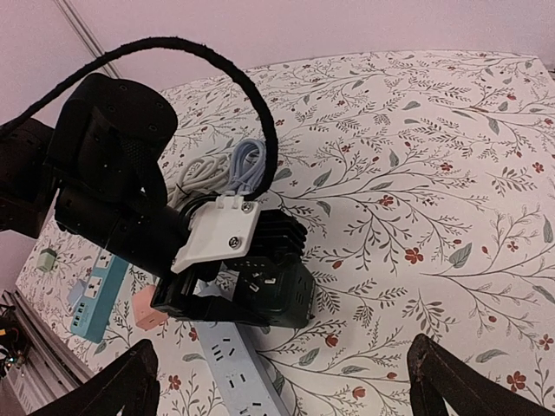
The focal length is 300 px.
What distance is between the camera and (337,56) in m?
0.568

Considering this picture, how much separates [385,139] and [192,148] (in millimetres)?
350

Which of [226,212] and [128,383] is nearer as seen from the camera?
[128,383]

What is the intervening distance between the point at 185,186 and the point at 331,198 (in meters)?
0.221

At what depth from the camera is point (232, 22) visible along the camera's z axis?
0.578 metres

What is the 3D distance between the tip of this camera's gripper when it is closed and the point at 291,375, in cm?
18.6

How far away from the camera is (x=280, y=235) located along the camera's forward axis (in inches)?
6.62

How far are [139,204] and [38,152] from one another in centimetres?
8.9

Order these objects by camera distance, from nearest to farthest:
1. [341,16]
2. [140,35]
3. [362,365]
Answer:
1. [362,365]
2. [341,16]
3. [140,35]

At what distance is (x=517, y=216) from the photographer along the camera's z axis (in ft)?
0.809

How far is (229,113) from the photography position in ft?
1.865

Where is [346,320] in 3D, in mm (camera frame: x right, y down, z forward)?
(64, 108, 260)

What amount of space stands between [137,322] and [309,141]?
0.341 meters

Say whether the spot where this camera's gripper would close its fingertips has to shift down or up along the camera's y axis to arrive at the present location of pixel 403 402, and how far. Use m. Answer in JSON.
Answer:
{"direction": "down", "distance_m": 0.113}

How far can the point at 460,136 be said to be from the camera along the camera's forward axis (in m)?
0.335

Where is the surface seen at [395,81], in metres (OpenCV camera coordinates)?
(0.199, -0.215, 0.451)

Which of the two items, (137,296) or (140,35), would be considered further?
(140,35)

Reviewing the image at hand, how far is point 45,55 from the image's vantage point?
23.17 inches

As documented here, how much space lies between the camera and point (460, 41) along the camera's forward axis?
437mm

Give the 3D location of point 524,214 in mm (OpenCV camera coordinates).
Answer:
(266, 9, 244)

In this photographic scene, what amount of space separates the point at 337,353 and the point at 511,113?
401 millimetres

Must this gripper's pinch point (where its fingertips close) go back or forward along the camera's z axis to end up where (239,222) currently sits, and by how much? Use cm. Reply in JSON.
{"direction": "forward", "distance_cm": 8.4}

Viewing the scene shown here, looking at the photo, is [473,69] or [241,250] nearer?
[241,250]

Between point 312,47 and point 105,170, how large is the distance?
565mm

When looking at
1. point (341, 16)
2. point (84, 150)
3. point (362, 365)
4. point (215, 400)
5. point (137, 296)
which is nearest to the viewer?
point (84, 150)

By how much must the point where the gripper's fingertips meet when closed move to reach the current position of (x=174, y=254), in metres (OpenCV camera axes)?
(-0.078, -0.017, 0.113)

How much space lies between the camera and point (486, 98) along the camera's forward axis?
357 millimetres
